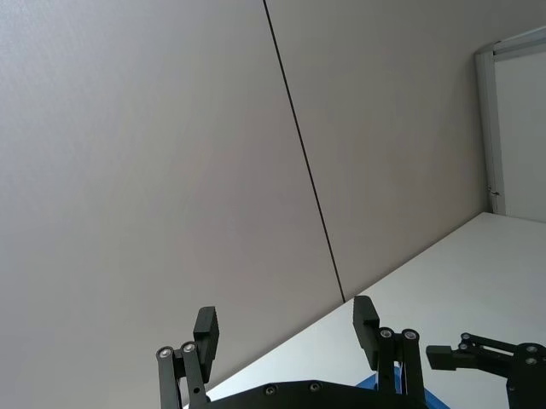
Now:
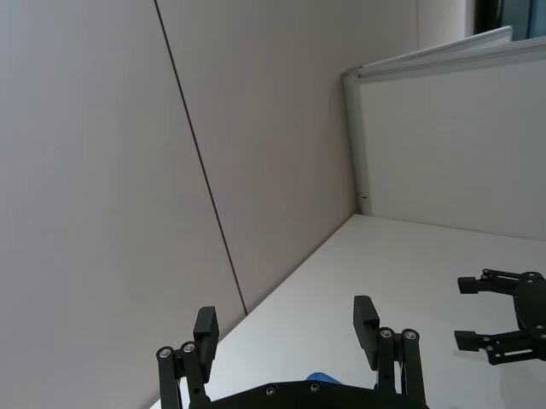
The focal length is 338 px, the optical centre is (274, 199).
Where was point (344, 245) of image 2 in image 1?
[462, 246]
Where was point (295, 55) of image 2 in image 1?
[410, 39]
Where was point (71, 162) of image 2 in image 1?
[190, 153]
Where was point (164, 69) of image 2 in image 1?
[269, 69]
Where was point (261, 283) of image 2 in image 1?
[362, 274]
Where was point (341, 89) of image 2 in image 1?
[470, 71]
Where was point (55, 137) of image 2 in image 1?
[180, 133]
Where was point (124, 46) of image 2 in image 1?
[234, 53]
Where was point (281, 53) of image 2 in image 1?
[393, 39]
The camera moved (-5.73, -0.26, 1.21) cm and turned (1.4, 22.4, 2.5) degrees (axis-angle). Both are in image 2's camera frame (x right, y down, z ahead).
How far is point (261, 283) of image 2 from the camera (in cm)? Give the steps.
In image 1: (362, 274)
Lens distortion: small
Without the rotation = (362, 274) rotated by (-1.4, -22.4, -2.5) degrees = (231, 280)
Shift in x = 231 - 261 = -30 px
Pixels from centre = 231 - 274 = -43 px
Depth = (focal length × move right - pixels from centre × move ahead) / shift = (338 × (-5.73) - (-43) × 1.21) / (-30) = (-1936.74 - (-52.03)) / (-30) = -1884.71 / (-30) = 62.8 cm
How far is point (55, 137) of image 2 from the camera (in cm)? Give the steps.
In image 1: (180, 133)
Lens distortion: small
Without the rotation = (180, 133) rotated by (-1.4, -22.4, -2.5) degrees = (8, 136)
Shift in x = 8 - 55 = -47 px
Pixels from centre = 8 - 274 = -266 px
Depth = (focal length × move right - pixels from centre × move ahead) / shift = (338 × (-5.73) - (-266) × 1.21) / (-47) = (-1936.74 - (-321.86)) / (-47) = -1614.88 / (-47) = 34.4 cm
